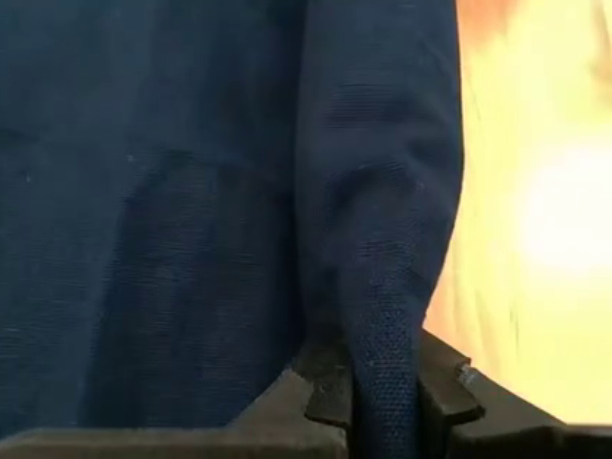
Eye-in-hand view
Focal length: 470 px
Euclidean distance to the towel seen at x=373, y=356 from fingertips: 3.0 centimeters
